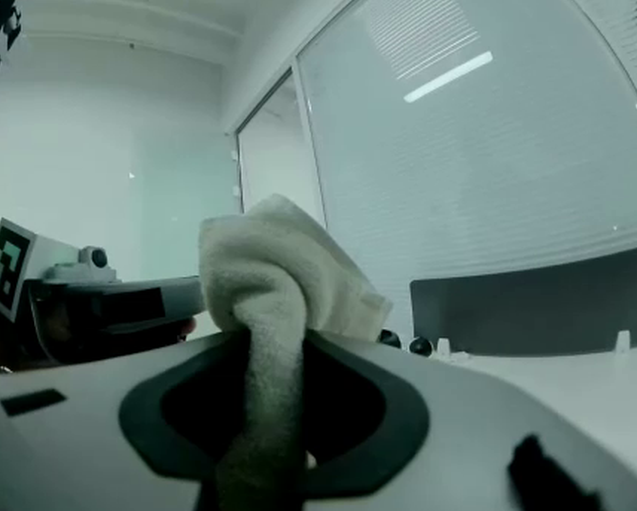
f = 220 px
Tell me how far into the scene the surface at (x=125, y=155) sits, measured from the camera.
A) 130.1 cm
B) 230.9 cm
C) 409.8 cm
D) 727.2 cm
A
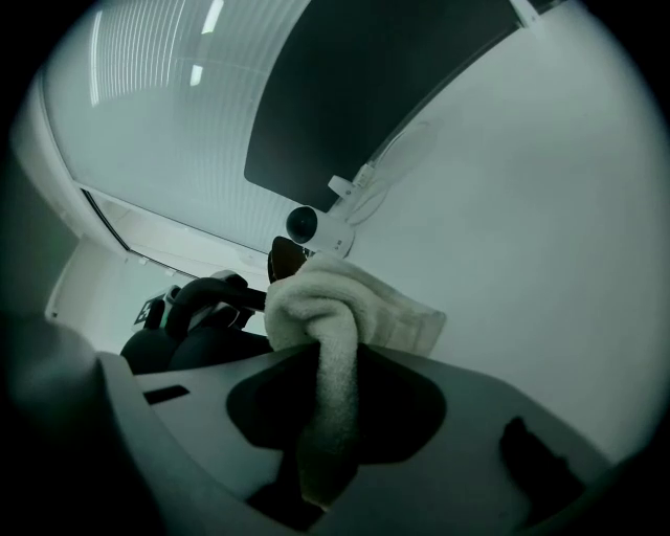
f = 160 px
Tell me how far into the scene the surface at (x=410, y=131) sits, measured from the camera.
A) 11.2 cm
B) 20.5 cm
B
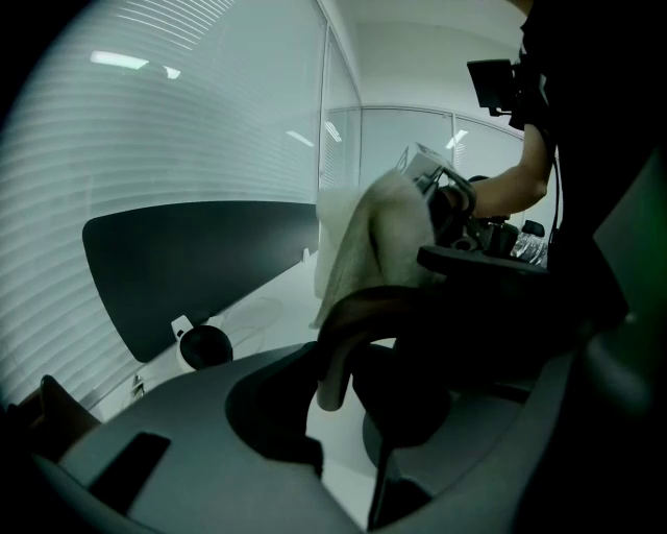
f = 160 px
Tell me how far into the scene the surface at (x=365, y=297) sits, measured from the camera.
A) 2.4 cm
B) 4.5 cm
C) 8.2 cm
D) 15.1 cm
C
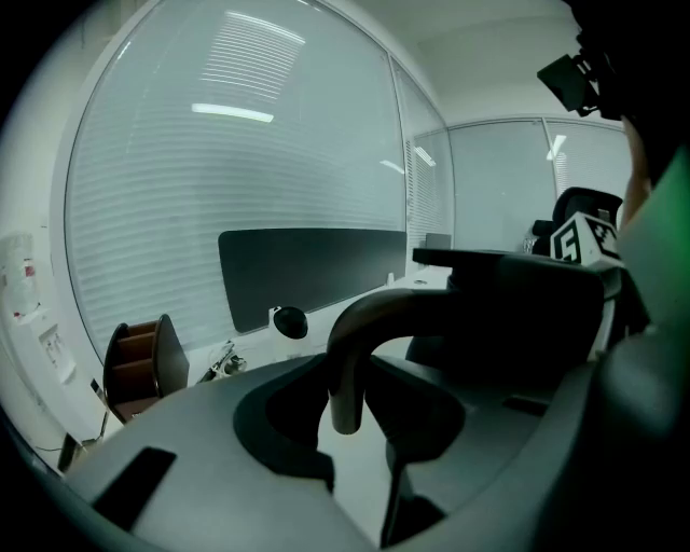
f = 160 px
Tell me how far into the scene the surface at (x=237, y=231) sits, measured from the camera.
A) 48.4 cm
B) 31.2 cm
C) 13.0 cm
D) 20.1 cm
B
